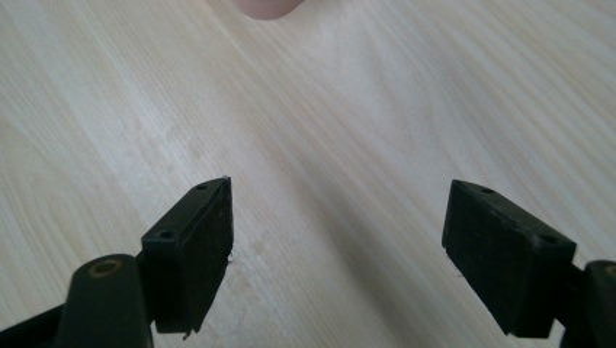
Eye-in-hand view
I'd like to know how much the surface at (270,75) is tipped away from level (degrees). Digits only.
0
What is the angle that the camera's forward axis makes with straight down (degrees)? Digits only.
6
